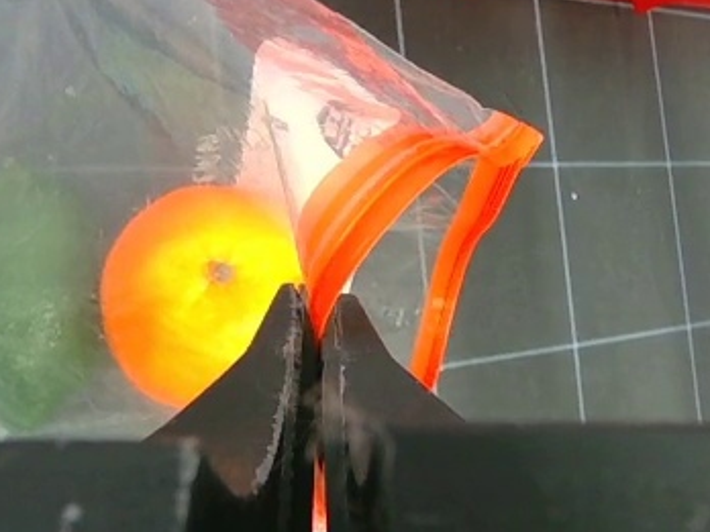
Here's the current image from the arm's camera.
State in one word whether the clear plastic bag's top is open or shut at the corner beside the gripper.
Open

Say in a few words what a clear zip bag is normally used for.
Storing food or small items

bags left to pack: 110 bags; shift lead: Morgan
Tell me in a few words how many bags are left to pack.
110 bags

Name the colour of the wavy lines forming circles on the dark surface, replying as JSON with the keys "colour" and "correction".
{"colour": "white or pale grey", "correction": "The lines on the dark surface form a grid, not circles."}

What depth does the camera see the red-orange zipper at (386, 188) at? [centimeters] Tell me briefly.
From the viewpoint of this photo, the red-orange zipper at (386, 188) is 12.7cm away.

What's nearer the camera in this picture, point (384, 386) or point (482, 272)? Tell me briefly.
From the camera's viewpoint, the closer of point (384, 386) and point (482, 272) is point (384, 386).

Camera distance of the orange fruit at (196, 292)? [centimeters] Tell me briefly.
The distance from the camera to the orange fruit at (196, 292) is 24.4cm.

